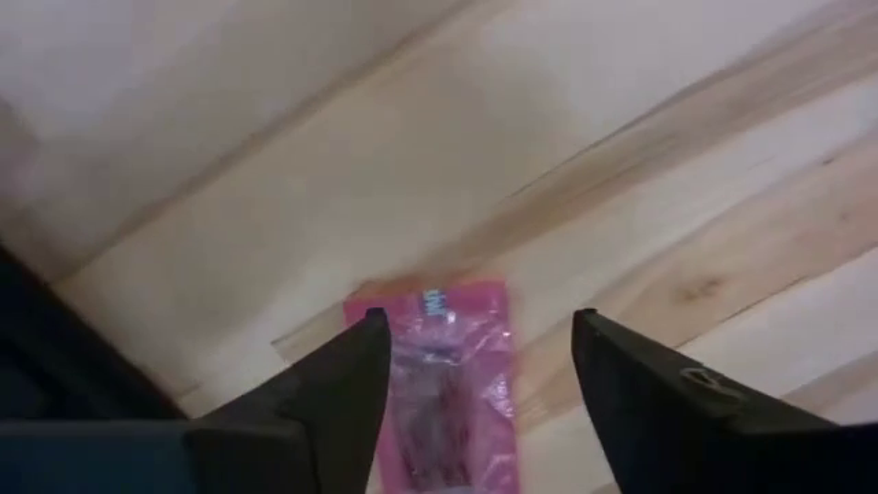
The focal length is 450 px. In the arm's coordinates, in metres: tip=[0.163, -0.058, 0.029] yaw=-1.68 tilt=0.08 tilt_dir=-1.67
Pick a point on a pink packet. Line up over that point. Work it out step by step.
Pink packet: at (446, 391)
Where the gripper would land: (462, 262)
Error right in the picture ≈ -0.005 m
Error up in the picture ≈ -0.054 m
Picture right, in the arm's axes = (cos(yaw), sin(yaw)) = (cos(-1.68), sin(-1.68)) = (-0.109, -0.994)
Picture up, in the arm's axes = (-sin(yaw), cos(yaw)) = (0.994, -0.109)
Move = error right × picture right + error up × picture up = -0.005 × (-0.109, -0.994) + (-0.054) × (0.994, -0.109) = (-0.053, 0.011) m
Target = tip + move = (0.163, -0.058) + (-0.053, 0.011) = (0.110, -0.047) m
Distance to move = √((-0.053)² + 0.011²) = 0.054 m
Lined up before moving (within 0.02 m)? 0.054 ≥ 0.02, so no
